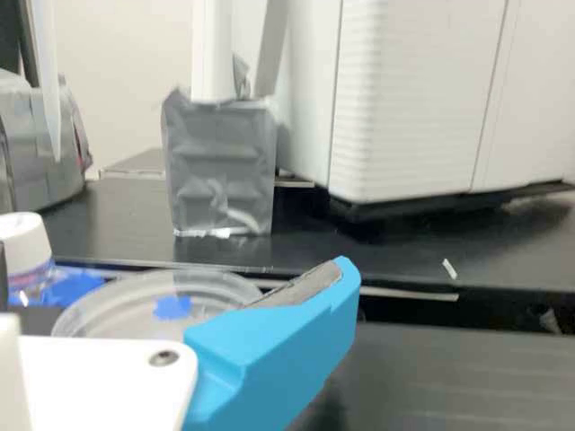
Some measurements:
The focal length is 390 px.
[request] Find the distance between the small white scrap seen at 449,268 and the camera. Report lengths in m. Number only.
[reply] 0.293
[request] Find the distance between the point at 17,184 and the camera. Report lengths in m. Number only.
[reply] 0.363
[request] Find the distance between the point at 14,246 and the camera. Report lengths in m. Number only.
[reply] 0.227
[request] Find the distance between the point at 503,282 and the camera. Report lengths in m. Number only.
[reply] 0.273
[request] Find the distance between the point at 217,79 and the camera. Report lengths in m. Number only.
[reply] 0.299
